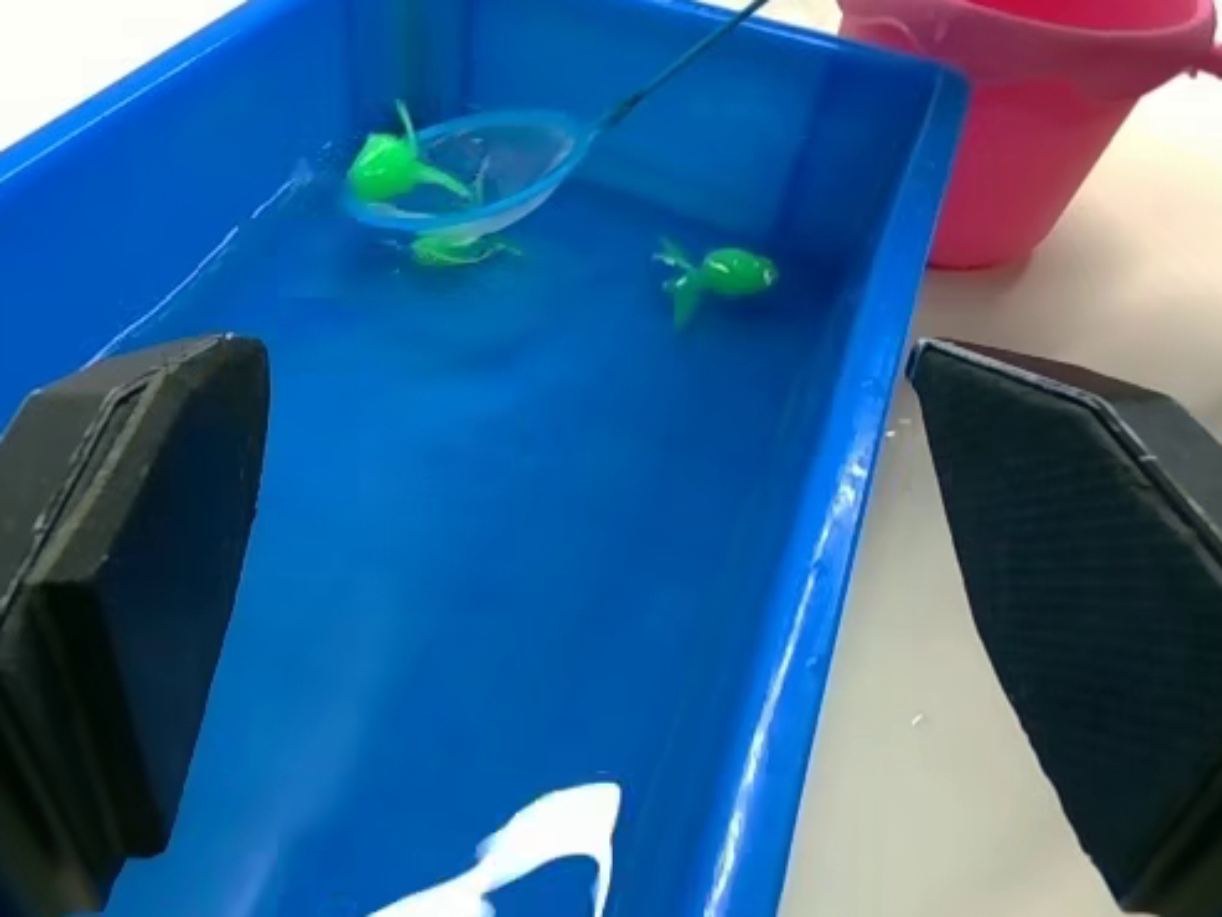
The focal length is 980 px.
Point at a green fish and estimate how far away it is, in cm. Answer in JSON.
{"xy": [727, 273], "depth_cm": 27.7}
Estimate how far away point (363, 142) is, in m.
0.301
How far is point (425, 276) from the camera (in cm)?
28.0
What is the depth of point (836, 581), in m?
0.143
